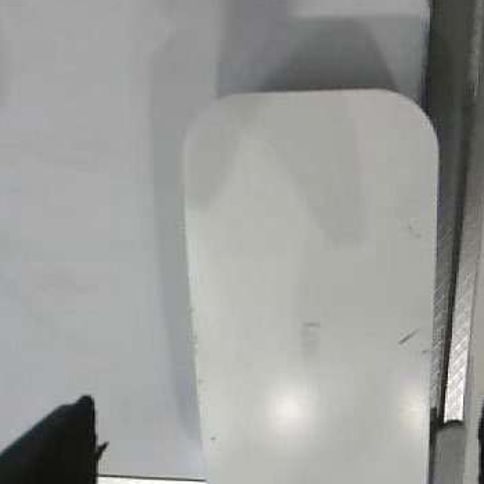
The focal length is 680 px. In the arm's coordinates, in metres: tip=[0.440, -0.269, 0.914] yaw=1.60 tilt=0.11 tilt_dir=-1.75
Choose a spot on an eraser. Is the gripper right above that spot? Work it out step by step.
Eraser: pixel (312, 323)
Going straight down, the gripper lands at: (304, 315)
Gap right in the picture ≈ 0.002 m
Gap up in the picture ≈ -0.002 m
Picture right, in the arm's axes = (cos(yaw), sin(yaw)) = (cos(1.60), sin(1.60)) = (-0.029, 1.000)
Picture up, in the arm's axes = (-sin(yaw), cos(yaw)) = (-1.000, -0.029)
Move = gap right × picture right + gap up × picture up = 0.002 × (-0.029, 1.000) + (-0.002) × (-1.000, -0.029) = (0.002, 0.002) m
New position = tip + move = (0.440, -0.269) + (0.002, 0.002) = (0.442, -0.267) m
Distance to move = √(0.002² + 0.002²) = 0.003 m
Lined up (within 0.02 m)? 0.003 < 0.02, so yes
